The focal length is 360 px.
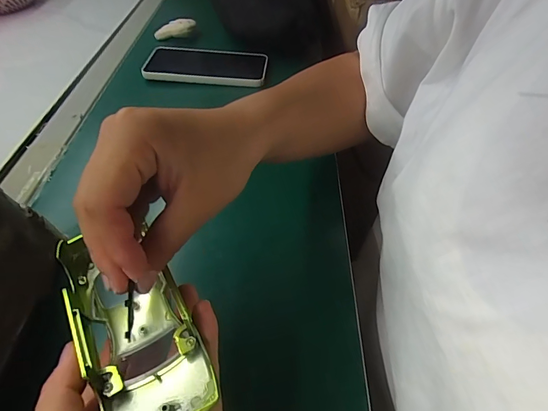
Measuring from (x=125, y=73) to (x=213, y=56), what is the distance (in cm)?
12.7

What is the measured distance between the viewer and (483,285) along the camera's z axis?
0.163 metres

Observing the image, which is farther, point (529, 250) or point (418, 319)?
point (418, 319)

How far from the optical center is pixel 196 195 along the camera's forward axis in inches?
7.13

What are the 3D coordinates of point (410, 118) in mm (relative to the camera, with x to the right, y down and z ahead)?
(104, -66, 276)

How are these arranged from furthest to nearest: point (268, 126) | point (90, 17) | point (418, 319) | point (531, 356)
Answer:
point (90, 17) > point (268, 126) > point (418, 319) > point (531, 356)

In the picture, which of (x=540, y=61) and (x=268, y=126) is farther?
(x=268, y=126)

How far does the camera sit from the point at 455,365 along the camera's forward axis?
0.166m

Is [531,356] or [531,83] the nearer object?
[531,356]

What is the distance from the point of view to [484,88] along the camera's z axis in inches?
7.57

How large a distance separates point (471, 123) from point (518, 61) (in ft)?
0.117

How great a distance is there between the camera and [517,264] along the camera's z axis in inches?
6.04

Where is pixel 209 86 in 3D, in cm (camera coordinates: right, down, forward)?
(-8.7, -16.2, 49.1)

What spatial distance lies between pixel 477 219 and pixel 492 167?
0.025 m

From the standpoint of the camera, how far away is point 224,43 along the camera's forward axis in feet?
1.731

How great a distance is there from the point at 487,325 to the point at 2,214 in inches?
11.45

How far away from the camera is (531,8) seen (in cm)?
18.8

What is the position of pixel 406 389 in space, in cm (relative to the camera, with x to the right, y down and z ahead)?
(7.4, 10.3, 20.3)

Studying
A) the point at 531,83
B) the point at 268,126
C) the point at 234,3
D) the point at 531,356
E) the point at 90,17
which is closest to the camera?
the point at 531,356

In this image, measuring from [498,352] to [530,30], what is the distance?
15.7 centimetres

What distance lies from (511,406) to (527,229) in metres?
0.070

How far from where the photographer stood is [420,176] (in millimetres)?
217

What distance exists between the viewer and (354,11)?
0.673 meters
